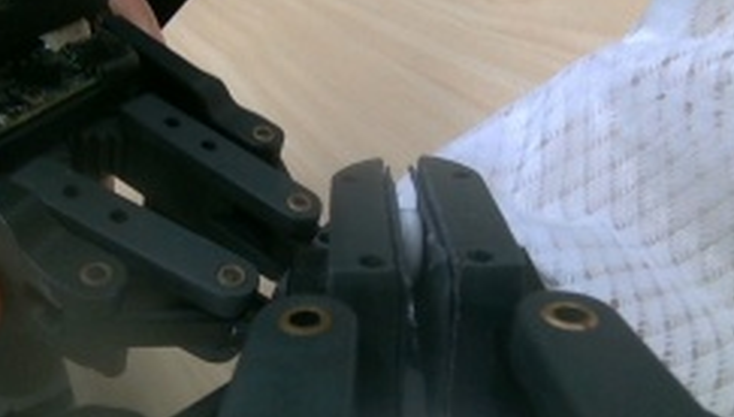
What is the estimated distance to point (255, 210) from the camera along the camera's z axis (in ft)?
0.434

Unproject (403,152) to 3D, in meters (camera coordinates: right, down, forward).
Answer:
(0.013, -0.020, 0.234)

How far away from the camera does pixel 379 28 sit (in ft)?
0.903

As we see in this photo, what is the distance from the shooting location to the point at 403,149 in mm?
234

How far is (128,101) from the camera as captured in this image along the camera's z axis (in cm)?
14.5

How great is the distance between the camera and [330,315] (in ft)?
0.224

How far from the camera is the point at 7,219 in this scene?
0.109 meters

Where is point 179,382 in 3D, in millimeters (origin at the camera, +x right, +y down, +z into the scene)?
(-70, 64, 245)

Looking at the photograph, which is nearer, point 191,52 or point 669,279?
point 669,279

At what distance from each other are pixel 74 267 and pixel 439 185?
2.47 inches

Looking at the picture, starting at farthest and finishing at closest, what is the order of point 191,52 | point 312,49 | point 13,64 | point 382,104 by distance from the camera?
point 191,52 → point 312,49 → point 382,104 → point 13,64

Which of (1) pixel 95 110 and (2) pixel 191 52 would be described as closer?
(1) pixel 95 110

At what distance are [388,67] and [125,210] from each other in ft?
0.531

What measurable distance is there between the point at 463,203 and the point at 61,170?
78 millimetres

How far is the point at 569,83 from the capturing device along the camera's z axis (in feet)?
0.577

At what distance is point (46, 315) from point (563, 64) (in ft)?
0.549

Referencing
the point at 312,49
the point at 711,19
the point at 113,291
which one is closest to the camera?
the point at 113,291

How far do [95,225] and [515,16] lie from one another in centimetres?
17.3

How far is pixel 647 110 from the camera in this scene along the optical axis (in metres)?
0.167

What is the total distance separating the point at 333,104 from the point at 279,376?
0.218 m

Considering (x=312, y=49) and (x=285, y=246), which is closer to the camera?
(x=285, y=246)

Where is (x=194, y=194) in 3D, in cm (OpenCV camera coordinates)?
(-3.7, -0.3, 14.0)

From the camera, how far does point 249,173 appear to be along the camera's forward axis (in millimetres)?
135
